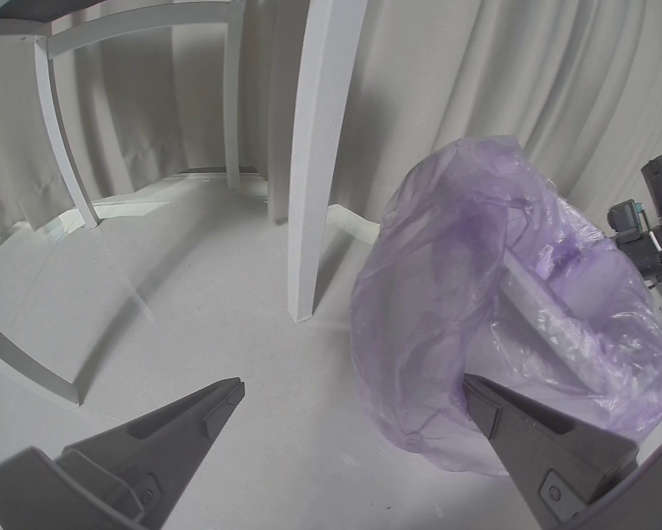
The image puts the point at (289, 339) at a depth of 0.283 metres.
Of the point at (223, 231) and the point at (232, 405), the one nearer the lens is the point at (232, 405).
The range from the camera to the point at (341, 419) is 0.223 metres.
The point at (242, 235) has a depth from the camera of 0.403 metres.
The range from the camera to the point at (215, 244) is 0.381 metres.
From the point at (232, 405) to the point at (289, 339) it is 0.202 metres.
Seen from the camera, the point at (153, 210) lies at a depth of 0.428 metres.
